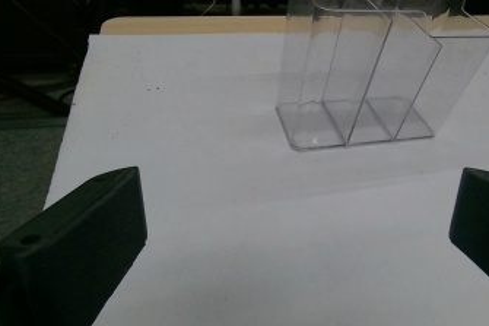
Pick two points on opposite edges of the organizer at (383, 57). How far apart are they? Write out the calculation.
Real size ≈ 13.6 cm
Edges: (280, 75), (472, 75)
Apparent size = 472 − 280 = 192 px
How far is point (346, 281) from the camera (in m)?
0.17
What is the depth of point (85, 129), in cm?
23.0
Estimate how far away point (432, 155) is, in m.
0.25
